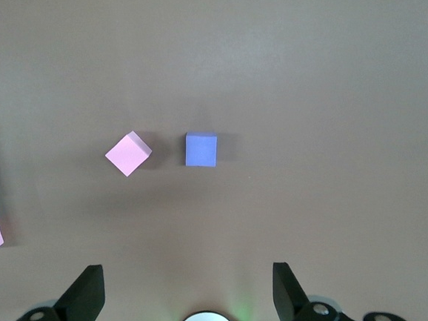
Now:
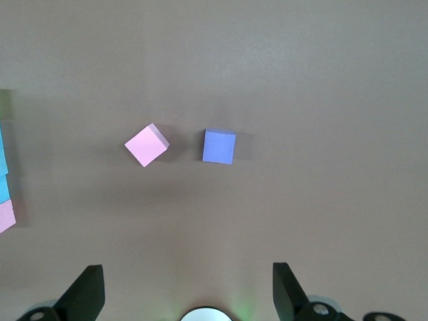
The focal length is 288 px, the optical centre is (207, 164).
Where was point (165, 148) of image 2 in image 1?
[147, 155]
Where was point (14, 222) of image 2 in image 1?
[2, 241]
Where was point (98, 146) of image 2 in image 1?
[79, 158]
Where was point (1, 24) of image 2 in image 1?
out of view
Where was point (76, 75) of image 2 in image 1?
[51, 89]
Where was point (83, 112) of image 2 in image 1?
[61, 125]
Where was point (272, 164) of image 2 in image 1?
[257, 162]
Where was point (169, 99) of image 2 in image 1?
[147, 106]
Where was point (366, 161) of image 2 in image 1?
[352, 153]
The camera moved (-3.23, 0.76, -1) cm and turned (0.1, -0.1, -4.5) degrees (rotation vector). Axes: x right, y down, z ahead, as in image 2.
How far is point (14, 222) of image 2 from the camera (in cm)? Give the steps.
Same point in image 1: (2, 241)
Lens distortion: small
With the camera's turn undone = (2, 241) rotated by (-0.1, 0.1, 4.5) degrees = (-3, 225)
Parallax in x = -3 − 14 = -17 px
Pixels from centre = -3 − 207 = -210 px
Depth = (focal length × move right − pixels from centre × move ahead) / parallax = (288 × (-3.23) − (-210) × (-1)) / (-17) = (-930.24 − 210) / (-17) = -1140.24 / (-17) = 67.1 cm
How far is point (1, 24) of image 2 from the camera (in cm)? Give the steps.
Same point in image 1: out of view, so can't triangulate
Depth by eye ≈ 56.8 cm
